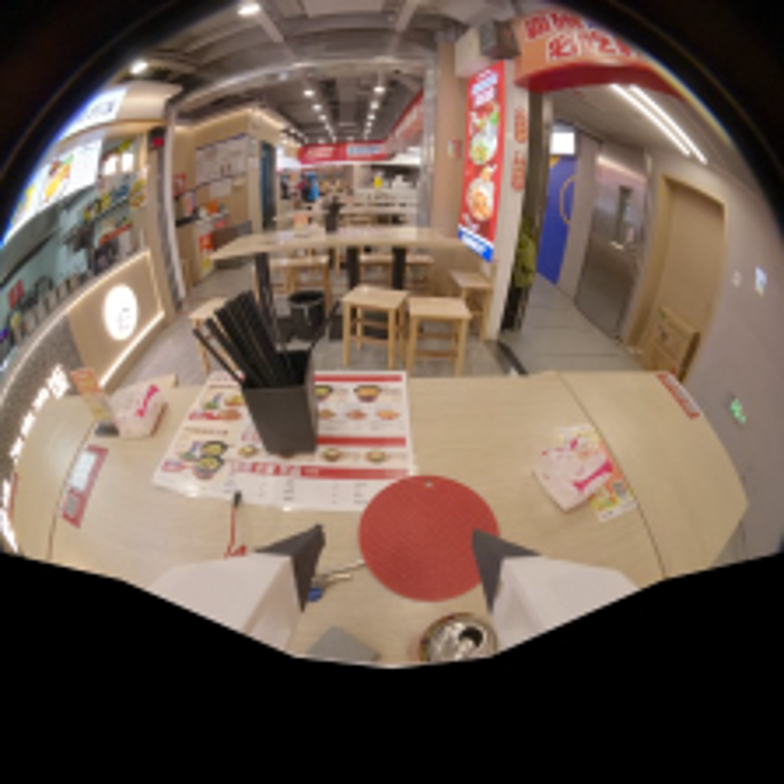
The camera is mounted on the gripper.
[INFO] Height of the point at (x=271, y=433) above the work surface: 0.051m.
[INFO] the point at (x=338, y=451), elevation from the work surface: 0.000m.
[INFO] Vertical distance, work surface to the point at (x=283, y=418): 0.080m.
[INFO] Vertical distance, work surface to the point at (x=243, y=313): 0.195m.
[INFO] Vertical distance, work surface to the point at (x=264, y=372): 0.120m.
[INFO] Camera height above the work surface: 0.354m.
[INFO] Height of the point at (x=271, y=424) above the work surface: 0.070m.
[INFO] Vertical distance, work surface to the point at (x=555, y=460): 0.049m.
